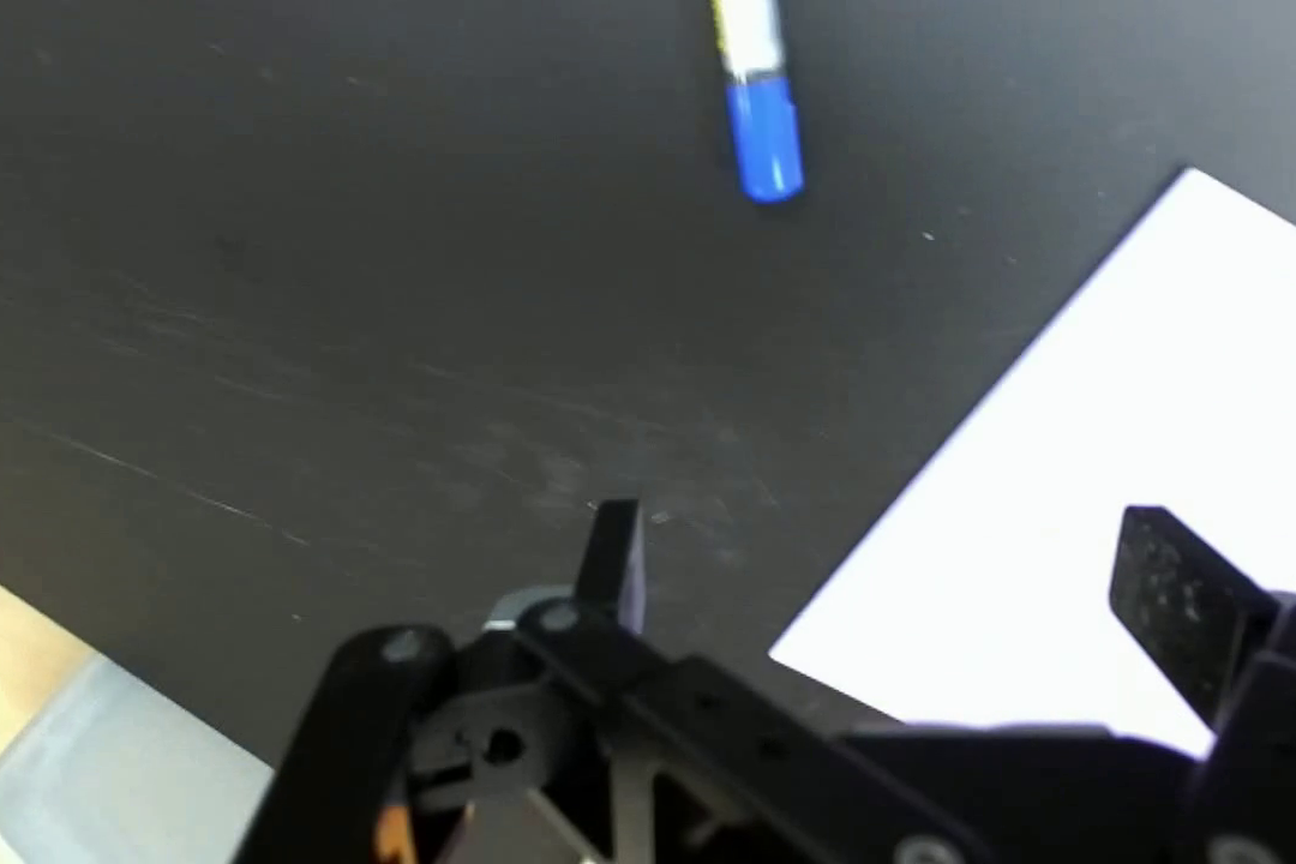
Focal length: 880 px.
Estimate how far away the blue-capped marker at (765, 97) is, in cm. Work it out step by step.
Actual size ≈ 1.8 cm
Endpoints: (727, 104), (789, 93)
Size in pixels = √((789 − 727)² + (104 − 93)²) = 63 px
Distance from the camera = focal length × actual size / size in pixels = 880 × 1.8 / 63 = 25.1 cm
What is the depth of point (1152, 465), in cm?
32.5
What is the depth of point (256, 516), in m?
0.42
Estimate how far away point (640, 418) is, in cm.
35.0
